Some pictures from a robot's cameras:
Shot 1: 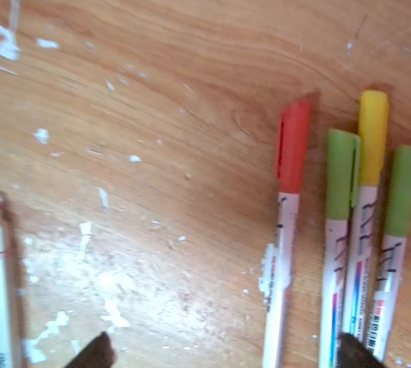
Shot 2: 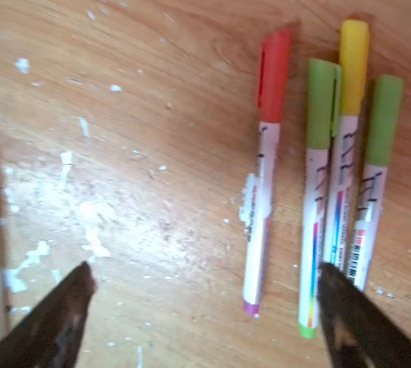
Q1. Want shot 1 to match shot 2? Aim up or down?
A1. down

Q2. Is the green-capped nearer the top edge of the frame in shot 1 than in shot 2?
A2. no

